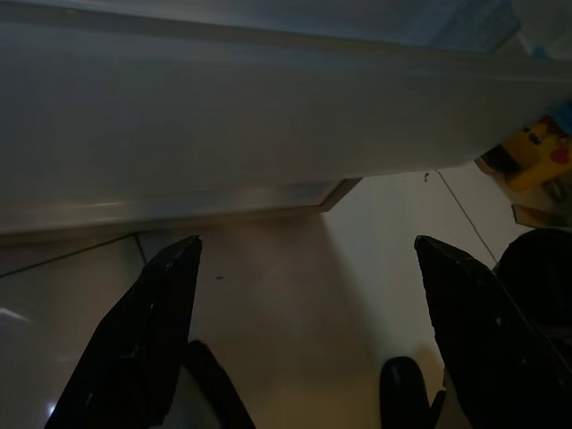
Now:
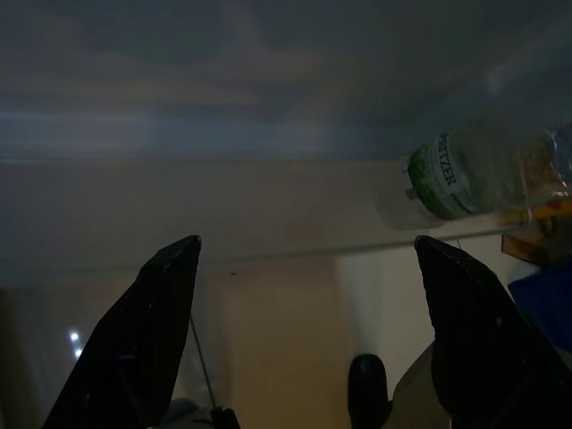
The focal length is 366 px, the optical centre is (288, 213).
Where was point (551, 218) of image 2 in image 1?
[556, 182]
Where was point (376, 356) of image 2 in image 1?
[408, 357]
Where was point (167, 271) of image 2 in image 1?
on the gripper
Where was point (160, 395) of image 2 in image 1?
on the gripper
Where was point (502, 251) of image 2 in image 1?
[516, 222]
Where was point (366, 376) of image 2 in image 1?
[401, 384]
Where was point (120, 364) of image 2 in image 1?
on the gripper
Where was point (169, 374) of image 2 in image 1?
on the gripper
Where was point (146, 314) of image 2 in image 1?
on the gripper
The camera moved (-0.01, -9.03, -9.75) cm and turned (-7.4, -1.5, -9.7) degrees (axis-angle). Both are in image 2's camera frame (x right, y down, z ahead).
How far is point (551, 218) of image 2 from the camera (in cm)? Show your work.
In image 1: (556, 182)
Lens distortion: small
Corrected for the turn = (556, 182) rotated by (7.4, 1.5, 9.7) degrees = (580, 181)
Disparity in y = 181 − 218 = -37 px
Pixels from centre = 181 − 213 = -32 px
Depth = (focal length × move down − pixels from centre × move ahead) ÷ disparity = (366 × (-9.03) − (-32) × (-9.75)) ÷ (-37) = (-3304.98 − 312) ÷ (-37) = -3616.98 ÷ (-37) = 97.8 cm
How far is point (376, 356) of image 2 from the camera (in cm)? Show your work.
In image 1: (408, 357)
Lens distortion: small
Corrected for the turn = (408, 357) rotated by (7.4, 1.5, 9.7) degrees = (392, 324)
Disparity in y = 324 − 356 = -32 px
Pixels from centre = 324 − 213 = 111 px
Depth = (focal length × move down − pixels from centre × move ahead) ÷ disparity = (366 × (-9.03) − 111 × (-9.75)) ÷ (-32) = (-3304.98 − (-1082.25)) ÷ (-32) = -2222.73 ÷ (-32) = 69.5 cm
